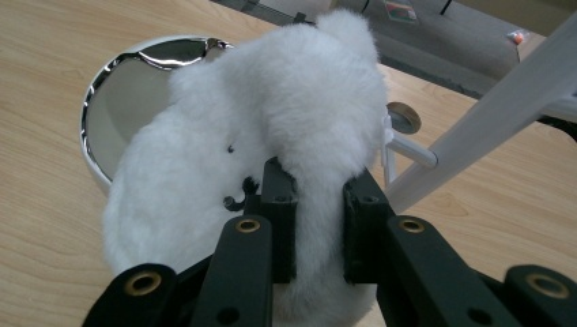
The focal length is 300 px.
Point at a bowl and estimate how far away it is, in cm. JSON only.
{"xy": [127, 91], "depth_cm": 19.4}
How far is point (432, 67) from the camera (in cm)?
149.0
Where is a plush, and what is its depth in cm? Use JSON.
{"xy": [306, 98], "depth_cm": 9.5}
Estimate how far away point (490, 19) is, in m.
1.869
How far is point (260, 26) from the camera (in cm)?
39.2
